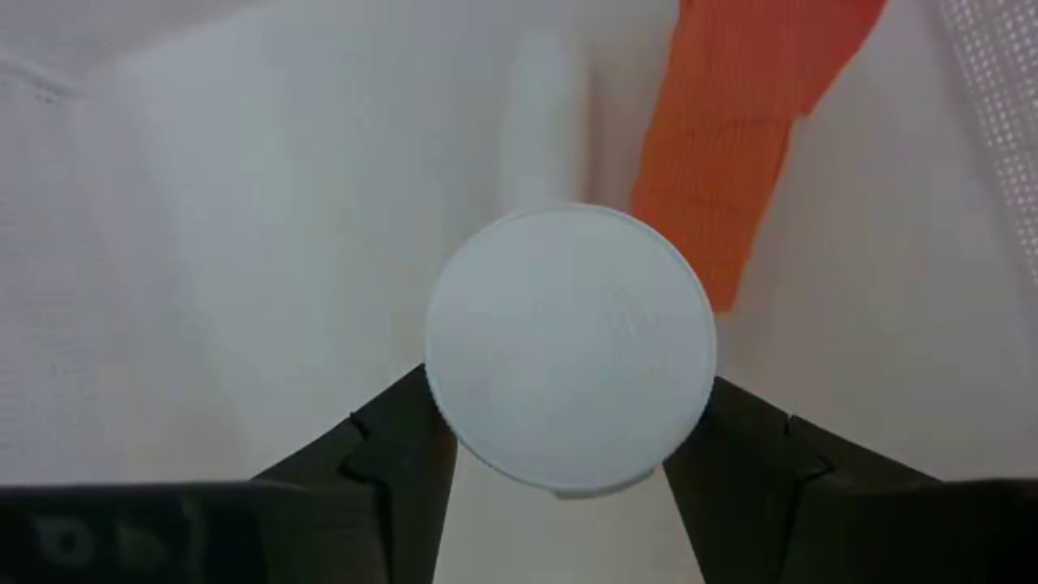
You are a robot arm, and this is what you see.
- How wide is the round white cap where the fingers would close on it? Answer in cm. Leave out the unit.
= 4.3
